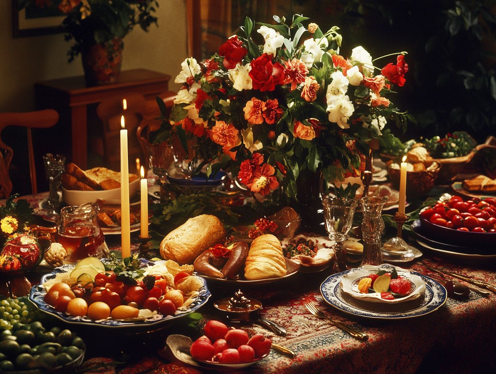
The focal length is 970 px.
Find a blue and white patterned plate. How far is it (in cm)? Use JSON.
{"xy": [111, 323], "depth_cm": 185.3}
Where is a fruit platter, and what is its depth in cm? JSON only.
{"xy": [120, 292], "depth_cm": 191.3}
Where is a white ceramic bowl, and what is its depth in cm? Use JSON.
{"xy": [96, 194], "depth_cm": 257.5}
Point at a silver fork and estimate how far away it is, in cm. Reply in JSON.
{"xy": [335, 322], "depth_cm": 201.8}
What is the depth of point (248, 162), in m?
2.304
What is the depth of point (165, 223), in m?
2.457
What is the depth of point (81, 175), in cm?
259.9
